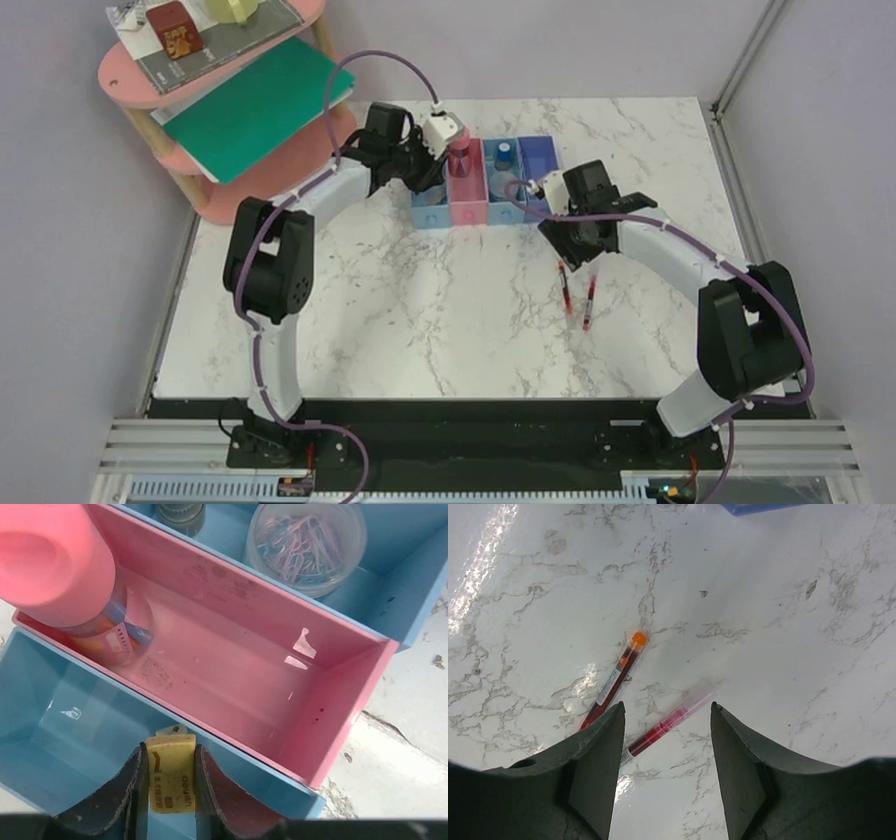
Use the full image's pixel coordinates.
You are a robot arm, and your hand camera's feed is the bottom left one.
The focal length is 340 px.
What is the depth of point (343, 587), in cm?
22.0
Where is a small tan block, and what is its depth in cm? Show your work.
Location: (171, 775)
Opposite edges: (171, 733), (171, 813)
Size in pixels = 813 - 733 = 80 px
Real size ≈ 3.4 cm
Depth = focal length · real size / size in pixels = 340 · 3.4 / 80 = 14.4 cm
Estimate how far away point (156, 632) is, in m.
0.231
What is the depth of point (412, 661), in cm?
21.8
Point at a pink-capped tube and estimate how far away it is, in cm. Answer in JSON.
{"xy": [58, 568], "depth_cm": 10.9}
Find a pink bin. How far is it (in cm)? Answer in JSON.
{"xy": [241, 667], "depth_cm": 22.4}
